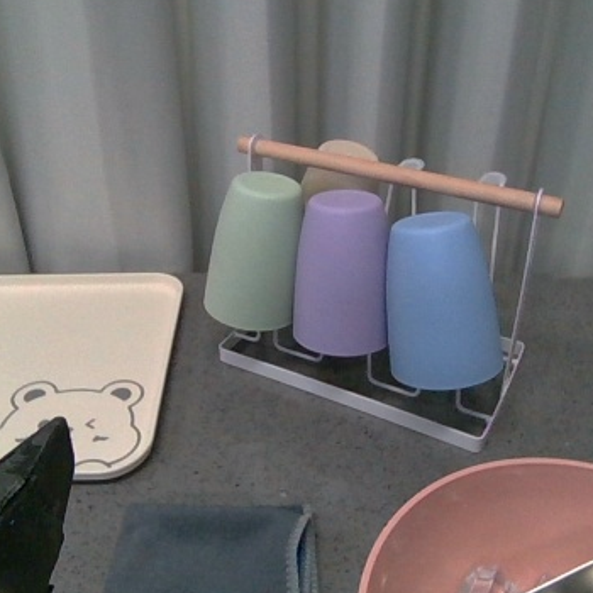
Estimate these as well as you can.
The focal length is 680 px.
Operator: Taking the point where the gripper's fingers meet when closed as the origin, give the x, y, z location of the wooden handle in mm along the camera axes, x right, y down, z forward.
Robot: (148, -85, 377)
